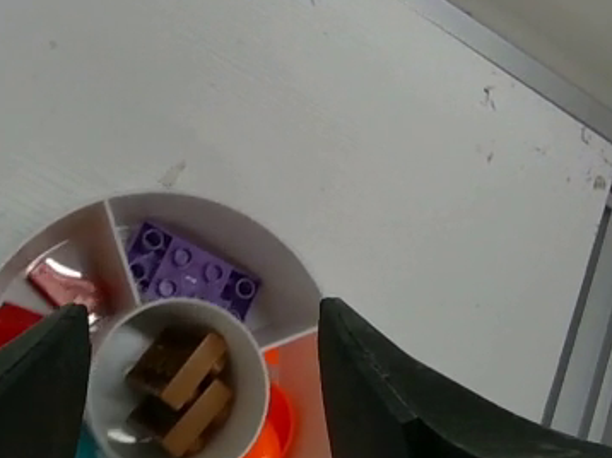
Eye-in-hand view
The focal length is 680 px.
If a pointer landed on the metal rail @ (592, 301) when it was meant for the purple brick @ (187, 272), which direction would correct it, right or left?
left
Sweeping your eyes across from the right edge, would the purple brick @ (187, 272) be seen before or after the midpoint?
after
